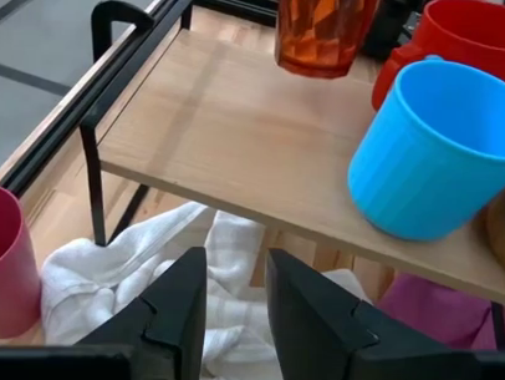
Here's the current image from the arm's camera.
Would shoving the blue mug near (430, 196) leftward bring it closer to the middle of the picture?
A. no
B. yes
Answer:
B
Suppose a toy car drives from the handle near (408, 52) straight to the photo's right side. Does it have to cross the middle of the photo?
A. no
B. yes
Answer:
A
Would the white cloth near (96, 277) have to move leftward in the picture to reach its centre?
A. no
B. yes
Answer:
A
